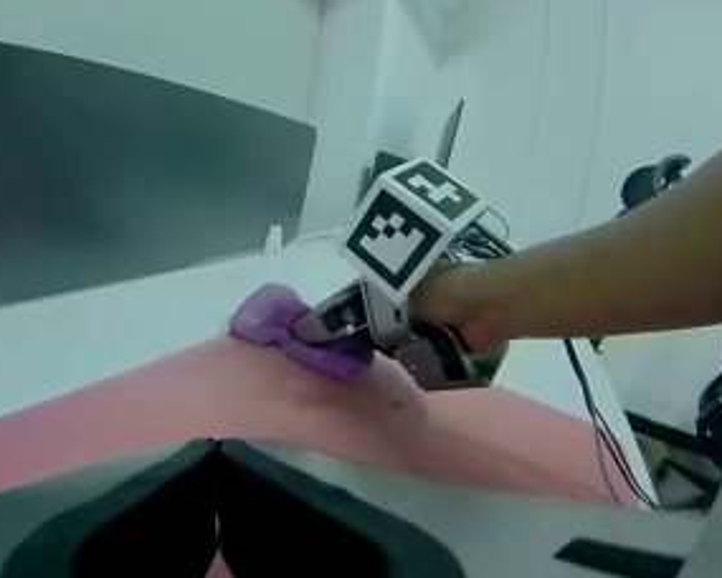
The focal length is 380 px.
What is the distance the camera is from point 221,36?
0.72m

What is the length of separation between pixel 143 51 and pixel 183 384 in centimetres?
63.7

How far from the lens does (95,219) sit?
32.1cm

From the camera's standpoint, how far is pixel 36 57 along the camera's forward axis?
20.2 centimetres

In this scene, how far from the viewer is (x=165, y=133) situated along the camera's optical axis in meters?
0.37

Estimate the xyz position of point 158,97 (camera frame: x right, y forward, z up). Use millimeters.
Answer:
(-207, 343, 212)

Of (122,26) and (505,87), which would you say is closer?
(122,26)

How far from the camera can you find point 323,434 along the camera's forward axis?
272 mm

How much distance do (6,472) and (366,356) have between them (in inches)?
11.80

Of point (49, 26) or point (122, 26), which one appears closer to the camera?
point (49, 26)

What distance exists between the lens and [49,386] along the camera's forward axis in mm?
203

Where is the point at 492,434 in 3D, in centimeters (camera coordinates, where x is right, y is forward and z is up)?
(11.6, 33.7, -12.2)

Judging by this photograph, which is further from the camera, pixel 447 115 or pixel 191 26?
pixel 447 115

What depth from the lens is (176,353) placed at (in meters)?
0.30

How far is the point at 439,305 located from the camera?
28.1 cm

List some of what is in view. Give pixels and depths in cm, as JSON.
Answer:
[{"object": "cloth", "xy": [274, 318], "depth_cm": 37.4}]

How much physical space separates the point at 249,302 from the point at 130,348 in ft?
0.43

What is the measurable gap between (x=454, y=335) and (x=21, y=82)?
39.9 centimetres
